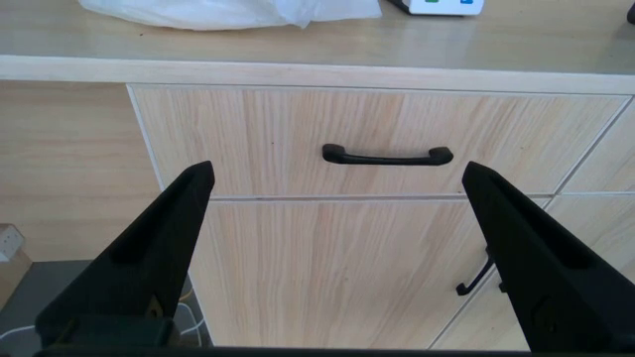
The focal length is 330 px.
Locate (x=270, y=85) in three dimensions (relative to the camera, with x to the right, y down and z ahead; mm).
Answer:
(-37, -74, 248)

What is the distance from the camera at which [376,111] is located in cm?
27.1

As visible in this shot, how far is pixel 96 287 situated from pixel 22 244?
1.328 m

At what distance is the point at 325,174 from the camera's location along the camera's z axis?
31.4 centimetres

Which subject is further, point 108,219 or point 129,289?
point 108,219

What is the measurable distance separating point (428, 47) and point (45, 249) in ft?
4.489

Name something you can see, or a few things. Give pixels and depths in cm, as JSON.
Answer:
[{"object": "drawer handle", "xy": [386, 161], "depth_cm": 28.7}]

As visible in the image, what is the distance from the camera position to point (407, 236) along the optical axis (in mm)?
395

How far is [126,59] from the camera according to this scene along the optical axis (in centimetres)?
22.7

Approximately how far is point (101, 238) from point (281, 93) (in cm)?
111.7

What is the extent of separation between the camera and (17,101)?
739 mm

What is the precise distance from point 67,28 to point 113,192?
80.7 cm

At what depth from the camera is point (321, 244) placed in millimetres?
391

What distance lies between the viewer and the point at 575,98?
27.9cm

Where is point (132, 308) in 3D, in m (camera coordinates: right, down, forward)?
(-0.042, 0.028, 0.072)

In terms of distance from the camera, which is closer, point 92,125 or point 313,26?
point 313,26

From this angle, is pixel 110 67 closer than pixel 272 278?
Yes

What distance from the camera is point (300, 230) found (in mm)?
370
